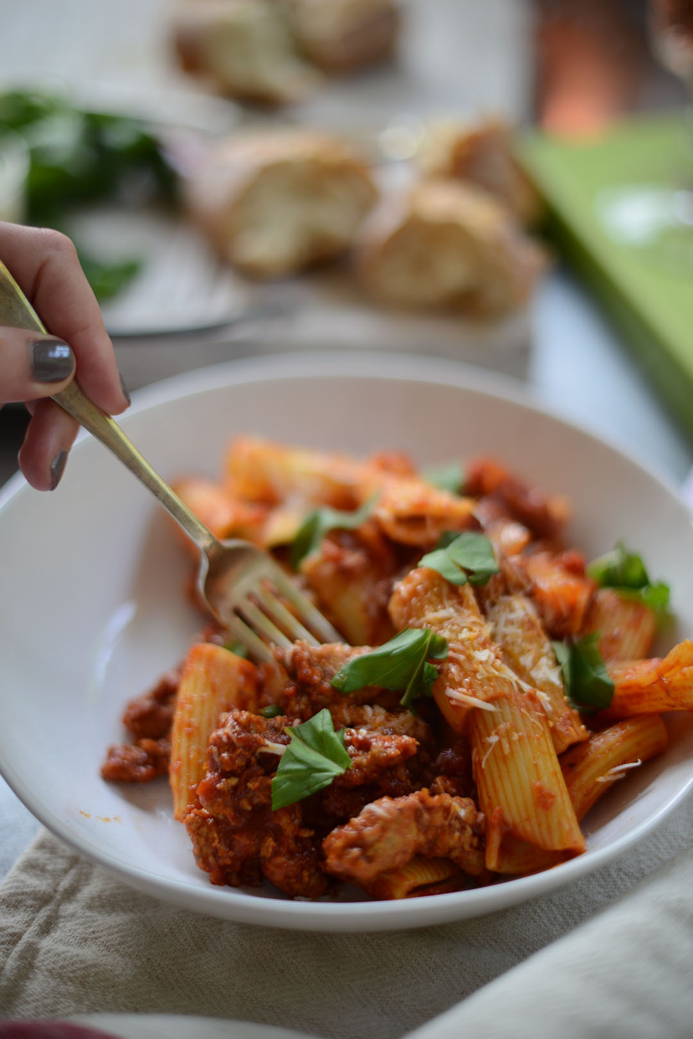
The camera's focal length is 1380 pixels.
3D distance between the pasta dish at (x=409, y=682) and the piece of crusty bread at (x=280, y=200) ... 27.5 centimetres
the pasta dish width (real) ... 13.7 centimetres
which farther the pasta dish or the piece of crusty bread at (x=280, y=200) ... The piece of crusty bread
the penne pasta tube at (x=491, y=717) width ... 2.0 centimetres
estimated width of the piece of crusty bread at (x=280, y=200) ... 7.2 centimetres
the penne pasta tube at (x=491, y=717) max extent ... 7.1 centimetres
